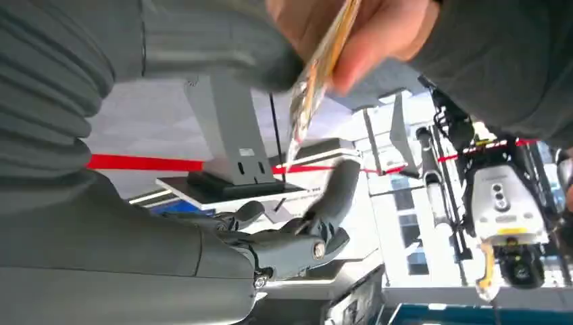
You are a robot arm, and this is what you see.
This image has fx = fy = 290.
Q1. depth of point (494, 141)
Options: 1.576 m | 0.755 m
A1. 1.576 m

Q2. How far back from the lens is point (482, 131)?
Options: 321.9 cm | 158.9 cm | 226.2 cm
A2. 158.9 cm

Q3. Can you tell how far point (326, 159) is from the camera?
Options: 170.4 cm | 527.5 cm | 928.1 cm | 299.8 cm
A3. 527.5 cm

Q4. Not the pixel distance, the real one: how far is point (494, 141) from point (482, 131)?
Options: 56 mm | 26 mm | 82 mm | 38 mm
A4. 82 mm

